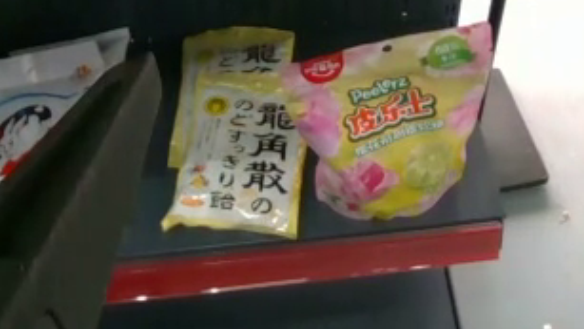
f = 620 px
<question>Estimate the distance from the camera to the spot at 21,232. Report lengths in centimetres. No need to be exact. Answer in JSON.</question>
<answer>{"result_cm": 9}</answer>
<question>distance from camera to the spot at 474,42, in centimetres? No need to be exact. Answer in JSON.</question>
<answer>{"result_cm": 48}</answer>
<question>Along the viewing direction, how far away is the spot at 558,185, in centimetres? No need to be exact. Answer in JSON.</question>
<answer>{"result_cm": 120}</answer>
<question>How far is the spot at 543,27 from me, looking through this camera, in centimetres? No need to be exact. Answer in JSON.</question>
<answer>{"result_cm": 140}</answer>
<question>As seen in the photo, which lies farther from the camera: the spot at 583,158 or the spot at 360,240? Answer in JSON.</question>
<answer>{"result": "spot at 583,158"}</answer>
<question>depth from camera for the spot at 290,128
Report lengths in centimetres. No need to be exact. Answer in JSON.</question>
<answer>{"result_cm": 68}</answer>
